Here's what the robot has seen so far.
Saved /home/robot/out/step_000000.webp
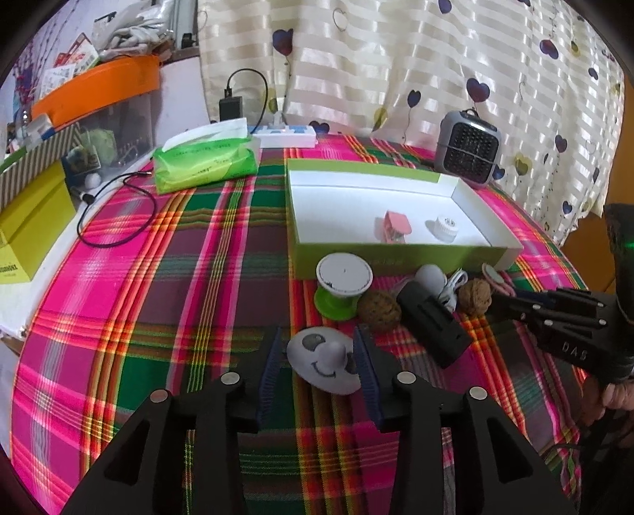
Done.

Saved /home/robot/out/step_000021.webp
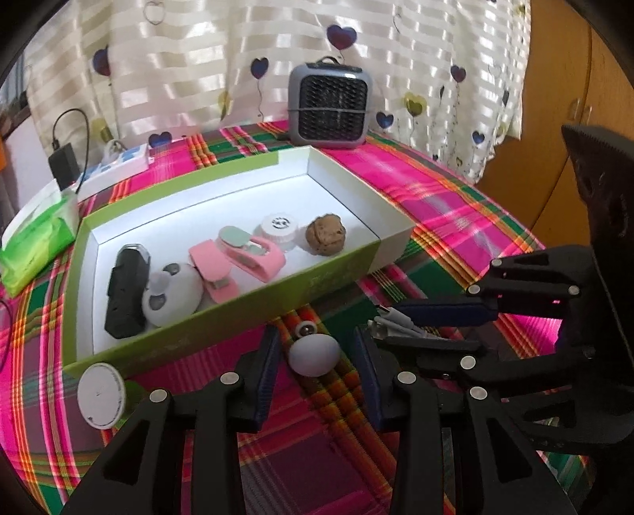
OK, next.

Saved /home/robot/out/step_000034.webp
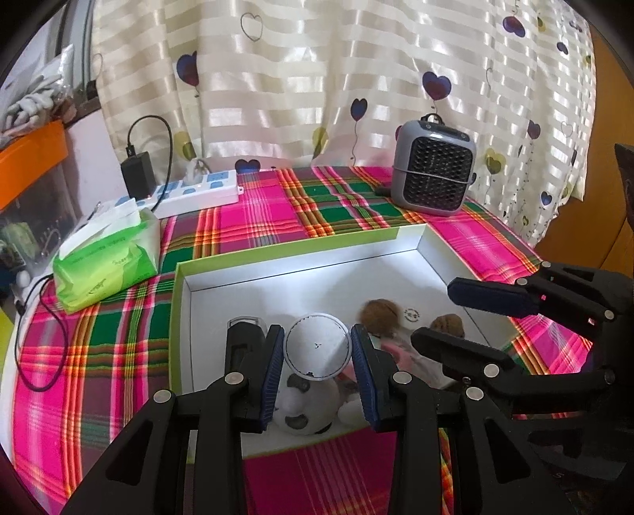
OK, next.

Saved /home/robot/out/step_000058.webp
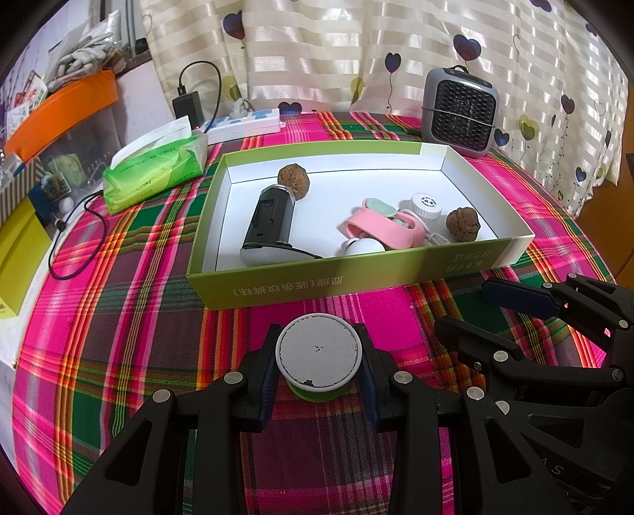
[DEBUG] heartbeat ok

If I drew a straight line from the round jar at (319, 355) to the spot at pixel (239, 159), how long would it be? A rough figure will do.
They're about 196 millimetres apart.
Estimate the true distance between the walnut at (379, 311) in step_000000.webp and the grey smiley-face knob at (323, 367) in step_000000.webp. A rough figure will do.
approx 49 millimetres
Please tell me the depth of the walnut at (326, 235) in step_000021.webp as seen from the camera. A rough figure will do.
164 millimetres, roughly.
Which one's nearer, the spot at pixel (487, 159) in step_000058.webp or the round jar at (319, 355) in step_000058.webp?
The round jar at (319, 355) in step_000058.webp is closer to the camera.
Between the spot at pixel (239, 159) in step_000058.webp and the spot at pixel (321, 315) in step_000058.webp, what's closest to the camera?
The spot at pixel (321, 315) in step_000058.webp is closer.
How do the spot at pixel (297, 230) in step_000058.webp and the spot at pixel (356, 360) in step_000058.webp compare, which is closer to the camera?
The closer one is the spot at pixel (356, 360) in step_000058.webp.
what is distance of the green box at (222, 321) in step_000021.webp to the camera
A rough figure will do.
Looks like 114 millimetres.
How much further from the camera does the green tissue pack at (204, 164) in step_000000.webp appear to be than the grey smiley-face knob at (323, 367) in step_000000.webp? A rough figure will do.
Looks like 142 millimetres.
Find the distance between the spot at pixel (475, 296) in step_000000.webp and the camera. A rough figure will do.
I'd say 154 millimetres.
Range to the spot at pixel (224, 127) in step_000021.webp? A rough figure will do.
The spot at pixel (224, 127) in step_000021.webp sits about 398 millimetres away.
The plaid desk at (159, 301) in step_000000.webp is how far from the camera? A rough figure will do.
Roughly 152 millimetres from the viewpoint.
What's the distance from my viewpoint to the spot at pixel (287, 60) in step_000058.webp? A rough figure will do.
Roughly 312 millimetres.
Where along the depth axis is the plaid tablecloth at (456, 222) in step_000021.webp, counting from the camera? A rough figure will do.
It's about 235 millimetres away.
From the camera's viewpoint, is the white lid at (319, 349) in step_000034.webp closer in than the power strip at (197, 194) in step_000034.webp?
Yes.
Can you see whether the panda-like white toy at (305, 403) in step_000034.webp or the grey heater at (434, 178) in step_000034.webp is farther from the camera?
My answer is the grey heater.
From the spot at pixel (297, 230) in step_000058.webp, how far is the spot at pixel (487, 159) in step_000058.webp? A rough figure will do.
I get 365 millimetres.
